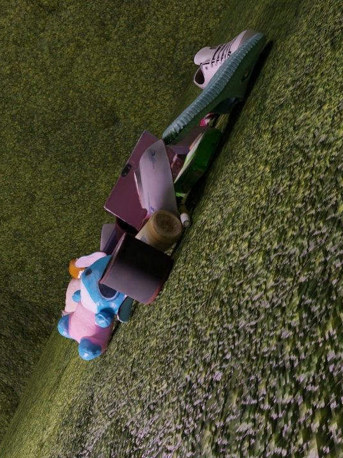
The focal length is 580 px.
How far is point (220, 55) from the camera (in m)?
1.142
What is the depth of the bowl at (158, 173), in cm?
96.4
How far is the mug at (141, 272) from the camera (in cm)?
88.0
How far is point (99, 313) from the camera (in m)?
1.017
